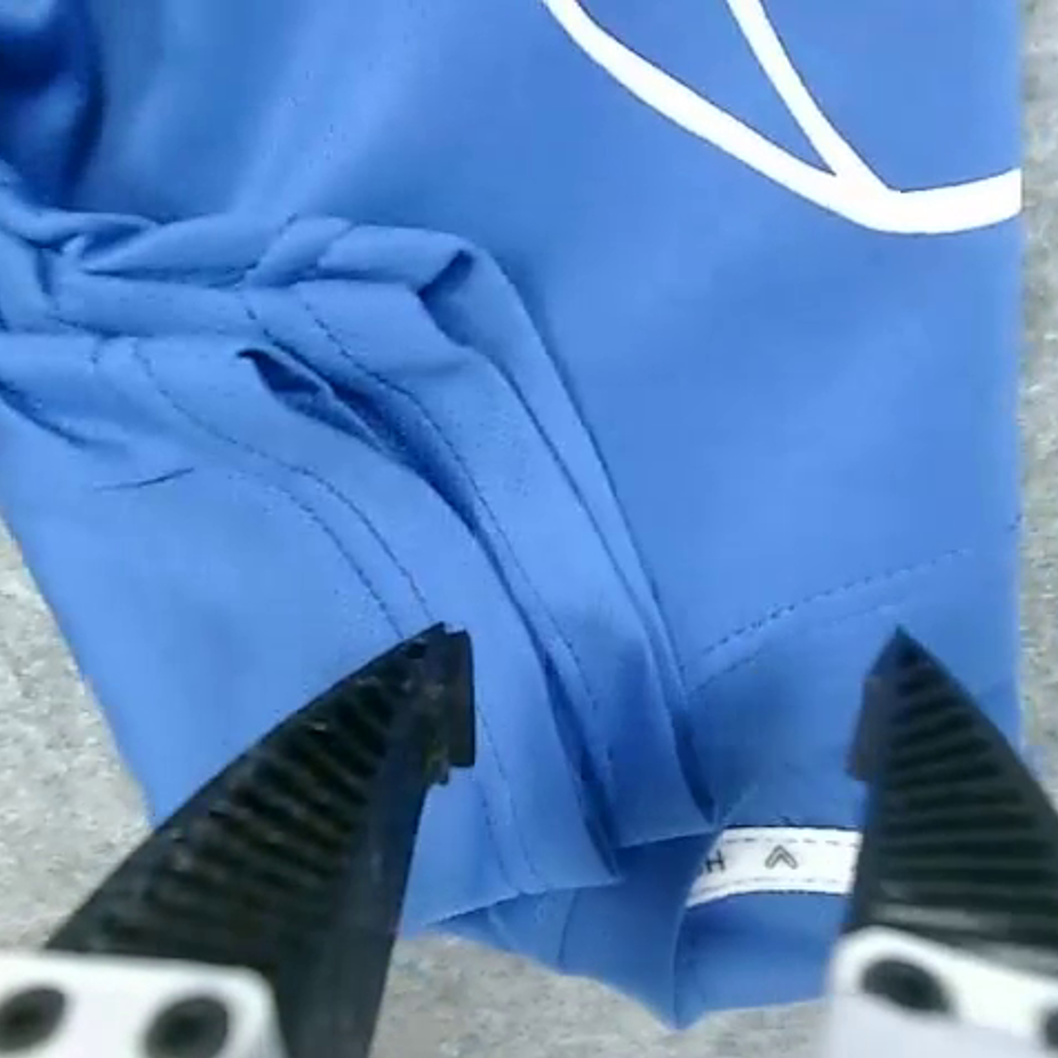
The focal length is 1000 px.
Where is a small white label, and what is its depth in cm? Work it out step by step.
Pixel: (781, 852)
Opposite edges: (769, 828), (774, 892)
Size in pixels = sqrt((774 - 769)^2 + (892 - 828)^2) = 64 px
Physical size ≈ 1.1 cm
Distance from the camera = focal length * physical size / size in pixels = 1000 * 1.1 / 64 = 17.2 cm
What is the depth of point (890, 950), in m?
0.077
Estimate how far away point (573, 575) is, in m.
0.156
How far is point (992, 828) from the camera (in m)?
0.090
